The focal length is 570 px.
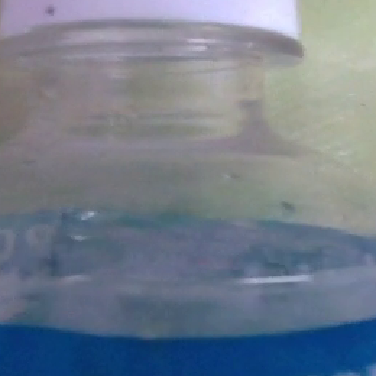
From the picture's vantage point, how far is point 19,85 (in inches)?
3.40

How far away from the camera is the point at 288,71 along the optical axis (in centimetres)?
9.9

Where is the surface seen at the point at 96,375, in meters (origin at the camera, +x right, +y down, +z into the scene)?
(-0.008, 0.016, 0.049)

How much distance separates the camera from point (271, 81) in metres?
0.10

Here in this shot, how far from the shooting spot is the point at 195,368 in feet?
0.17

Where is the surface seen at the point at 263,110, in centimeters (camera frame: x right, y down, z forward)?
(1.3, -1.3, 9.9)

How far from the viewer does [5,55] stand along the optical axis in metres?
0.08

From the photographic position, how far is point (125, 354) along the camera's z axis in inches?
1.97

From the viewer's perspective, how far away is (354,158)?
10.6 cm

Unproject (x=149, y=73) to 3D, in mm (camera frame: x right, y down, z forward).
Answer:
(-6, -17, 81)

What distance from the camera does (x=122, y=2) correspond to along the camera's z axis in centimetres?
7.2

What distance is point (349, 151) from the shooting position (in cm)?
10.6

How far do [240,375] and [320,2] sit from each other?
0.233 ft
